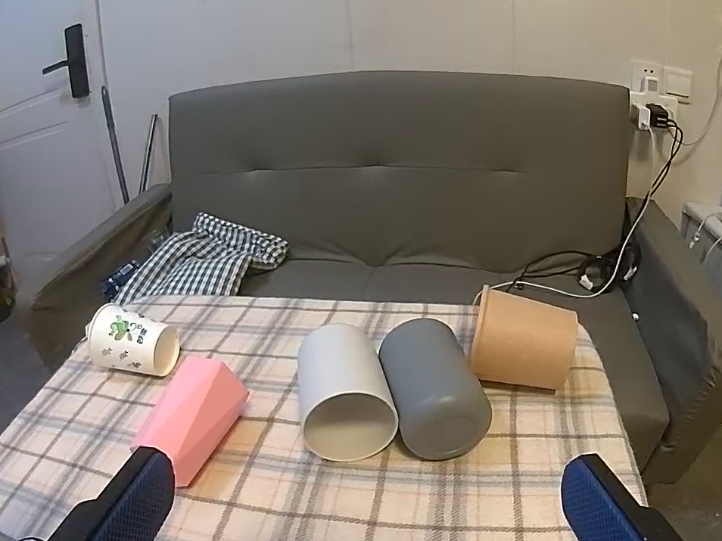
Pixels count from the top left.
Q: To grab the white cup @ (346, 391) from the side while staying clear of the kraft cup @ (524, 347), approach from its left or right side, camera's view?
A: left
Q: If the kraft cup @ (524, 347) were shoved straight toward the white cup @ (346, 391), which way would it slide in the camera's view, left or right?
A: left
